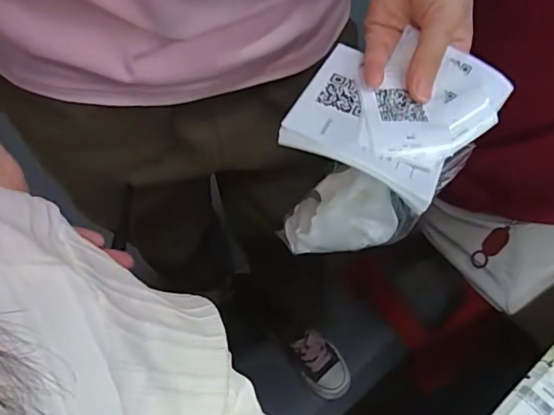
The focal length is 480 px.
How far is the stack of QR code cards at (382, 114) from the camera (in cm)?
31.2
